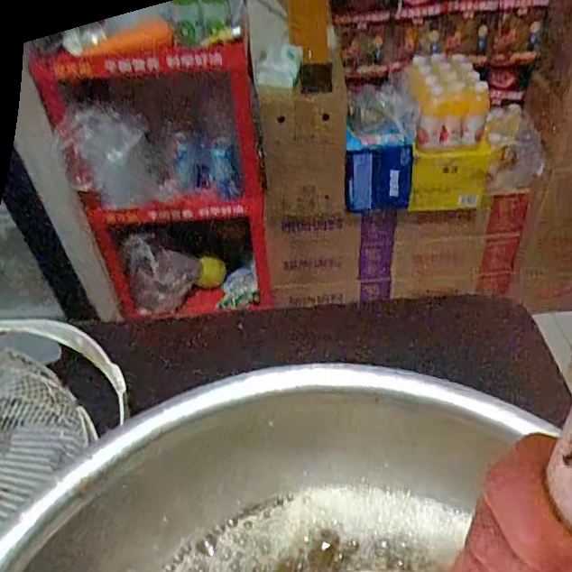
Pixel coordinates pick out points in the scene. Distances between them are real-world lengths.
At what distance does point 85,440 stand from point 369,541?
0.326 m

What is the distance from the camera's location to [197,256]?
5.382ft

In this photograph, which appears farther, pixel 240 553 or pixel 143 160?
pixel 143 160

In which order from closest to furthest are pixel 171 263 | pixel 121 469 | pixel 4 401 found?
pixel 121 469, pixel 4 401, pixel 171 263

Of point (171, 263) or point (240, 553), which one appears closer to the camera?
point (240, 553)

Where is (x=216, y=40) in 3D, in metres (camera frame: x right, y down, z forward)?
(-0.145, -0.517, 1.153)

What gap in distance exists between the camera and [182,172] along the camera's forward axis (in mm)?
1395

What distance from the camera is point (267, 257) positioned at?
1557 mm

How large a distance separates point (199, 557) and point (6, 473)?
212 millimetres

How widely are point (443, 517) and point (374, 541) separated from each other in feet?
0.246

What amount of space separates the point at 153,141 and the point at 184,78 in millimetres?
194

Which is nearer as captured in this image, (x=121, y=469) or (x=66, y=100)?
(x=121, y=469)

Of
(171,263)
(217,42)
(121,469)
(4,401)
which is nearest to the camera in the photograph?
(121,469)

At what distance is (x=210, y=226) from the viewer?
1.577 meters

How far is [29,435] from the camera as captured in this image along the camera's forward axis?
583mm

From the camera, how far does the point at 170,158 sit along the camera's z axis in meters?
1.375

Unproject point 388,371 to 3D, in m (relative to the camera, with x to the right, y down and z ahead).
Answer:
(0.102, 0.085, 0.548)

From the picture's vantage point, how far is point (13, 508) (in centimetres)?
52.7

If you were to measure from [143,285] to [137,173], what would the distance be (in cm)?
39.0

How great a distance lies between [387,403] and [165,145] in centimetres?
99.3

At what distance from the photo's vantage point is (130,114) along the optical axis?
1270 mm

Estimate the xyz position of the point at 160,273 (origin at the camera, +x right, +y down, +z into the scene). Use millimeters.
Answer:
(-365, -35, 1588)

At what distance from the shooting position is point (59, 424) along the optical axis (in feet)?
2.003
